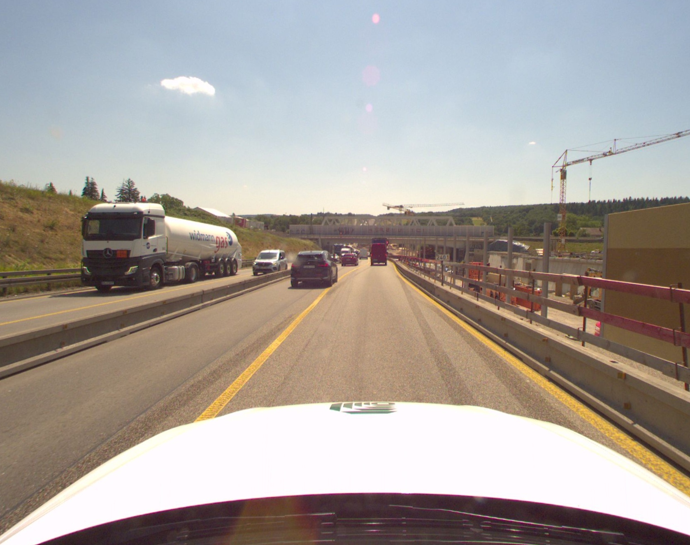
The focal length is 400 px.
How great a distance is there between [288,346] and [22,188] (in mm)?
32445

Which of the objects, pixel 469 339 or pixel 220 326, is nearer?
pixel 469 339

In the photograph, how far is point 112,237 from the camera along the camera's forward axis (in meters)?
16.2

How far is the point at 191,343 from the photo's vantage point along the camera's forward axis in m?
6.91

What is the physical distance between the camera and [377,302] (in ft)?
39.9

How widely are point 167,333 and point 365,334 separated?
12.2 feet

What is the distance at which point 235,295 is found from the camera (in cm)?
1406

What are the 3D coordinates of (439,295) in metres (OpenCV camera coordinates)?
(2.95, 0.70, 12.40)

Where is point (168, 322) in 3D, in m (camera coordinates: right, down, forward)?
(-3.91, 1.08, 9.06)

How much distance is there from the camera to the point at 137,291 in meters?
16.9

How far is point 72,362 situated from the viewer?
233 inches

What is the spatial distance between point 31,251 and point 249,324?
20.7 m

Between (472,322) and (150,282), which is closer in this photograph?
(472,322)

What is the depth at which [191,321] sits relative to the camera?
360 inches

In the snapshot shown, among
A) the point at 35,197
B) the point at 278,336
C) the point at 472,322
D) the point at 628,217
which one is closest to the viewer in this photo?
the point at 278,336

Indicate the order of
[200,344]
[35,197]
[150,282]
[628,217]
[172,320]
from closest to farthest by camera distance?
1. [200,344]
2. [172,320]
3. [628,217]
4. [150,282]
5. [35,197]

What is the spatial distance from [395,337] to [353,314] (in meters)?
2.99

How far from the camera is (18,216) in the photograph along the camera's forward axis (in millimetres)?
25538

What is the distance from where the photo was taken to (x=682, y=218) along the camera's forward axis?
1088 centimetres

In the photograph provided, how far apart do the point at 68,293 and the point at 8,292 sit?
190 centimetres

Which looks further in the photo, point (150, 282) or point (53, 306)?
point (150, 282)

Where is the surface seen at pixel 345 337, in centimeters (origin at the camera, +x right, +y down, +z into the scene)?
(2, 114, 721)

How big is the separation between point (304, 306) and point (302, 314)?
134 centimetres
